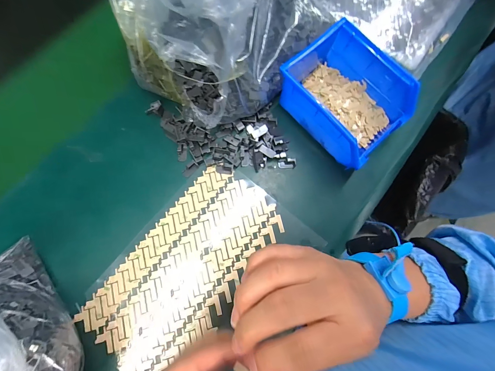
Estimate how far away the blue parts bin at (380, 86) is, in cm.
29.4
